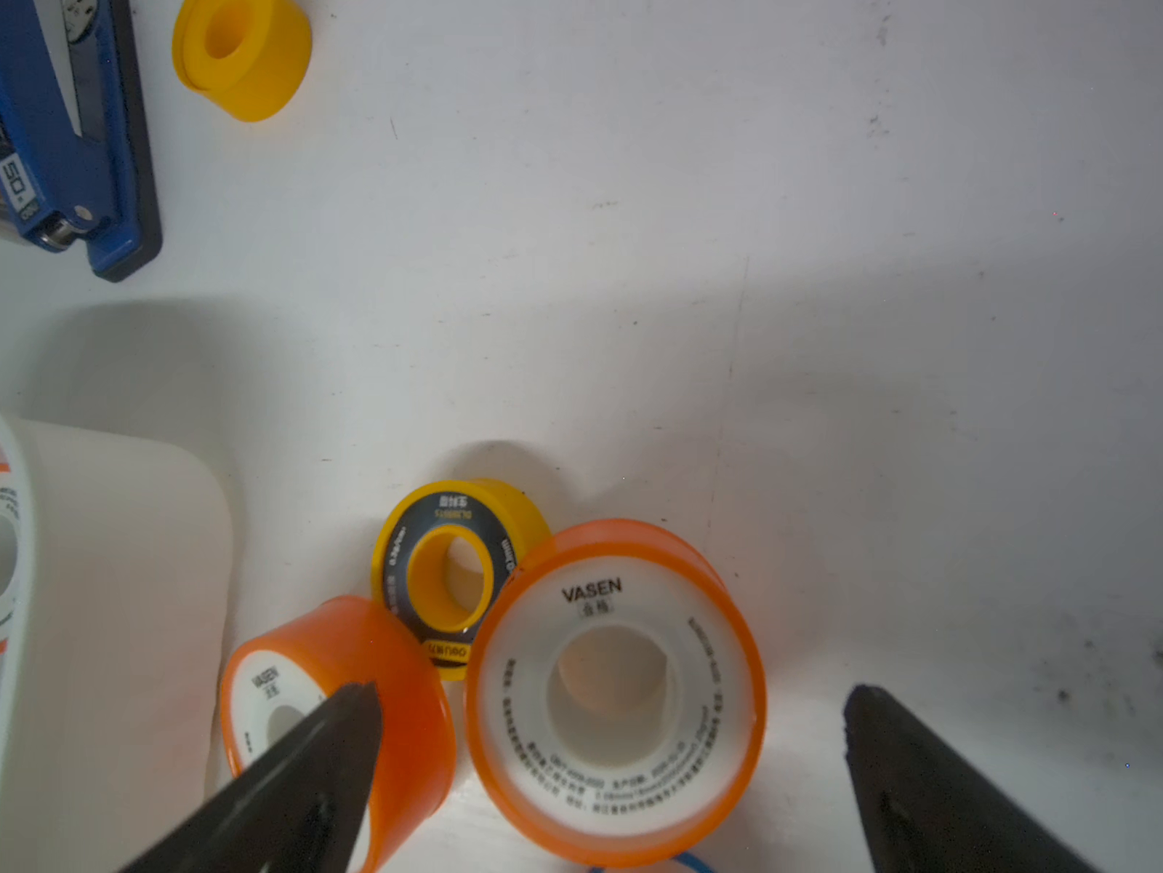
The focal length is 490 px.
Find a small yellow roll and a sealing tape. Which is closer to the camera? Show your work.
Small yellow roll: pixel (239, 41), depth ≈ 20.7 cm
Sealing tape: pixel (345, 644), depth ≈ 13.5 cm
Comparison: 13.5 < 20.7
Answer: sealing tape
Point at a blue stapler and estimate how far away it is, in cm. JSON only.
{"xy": [79, 183], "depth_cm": 20.7}
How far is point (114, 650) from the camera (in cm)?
14.5
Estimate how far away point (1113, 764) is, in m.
0.113
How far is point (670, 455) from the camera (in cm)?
14.9
